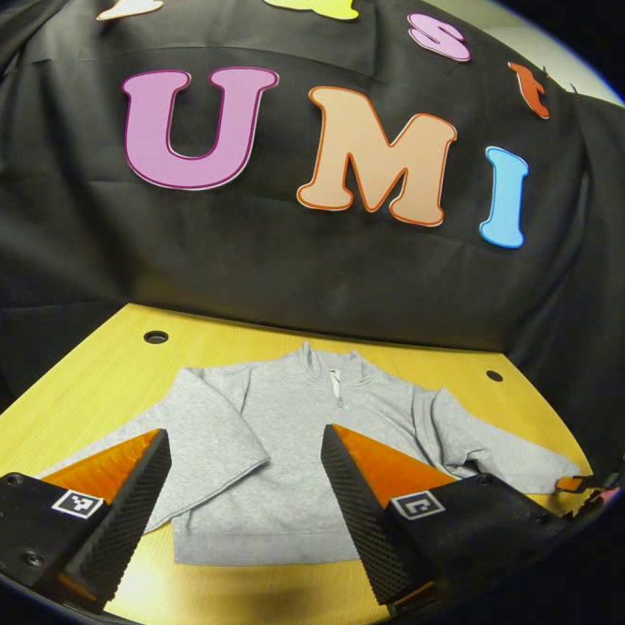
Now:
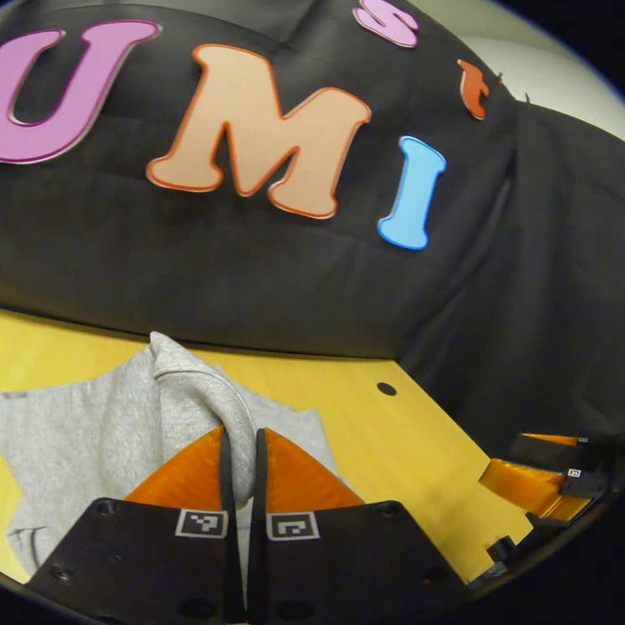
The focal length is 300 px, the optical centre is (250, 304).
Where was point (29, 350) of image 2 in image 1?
[198, 340]
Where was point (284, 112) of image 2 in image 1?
[390, 140]
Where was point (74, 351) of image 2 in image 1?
[237, 342]
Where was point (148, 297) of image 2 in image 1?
[296, 297]
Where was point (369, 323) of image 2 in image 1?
[480, 316]
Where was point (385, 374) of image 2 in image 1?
[493, 363]
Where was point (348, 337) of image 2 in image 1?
[462, 330]
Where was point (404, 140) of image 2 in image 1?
[489, 150]
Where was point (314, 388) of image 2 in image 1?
[435, 373]
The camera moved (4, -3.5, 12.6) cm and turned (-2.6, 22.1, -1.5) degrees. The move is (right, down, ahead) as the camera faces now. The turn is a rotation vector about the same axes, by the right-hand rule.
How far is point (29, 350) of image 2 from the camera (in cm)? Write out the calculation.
Match in image 1: (198, 340)
Lens distortion: too large to triangulate
Depth ~ 40.7 cm
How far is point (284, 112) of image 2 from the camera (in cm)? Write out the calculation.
Match in image 1: (390, 140)
Lens distortion: too large to triangulate
Depth ~ 39.1 cm
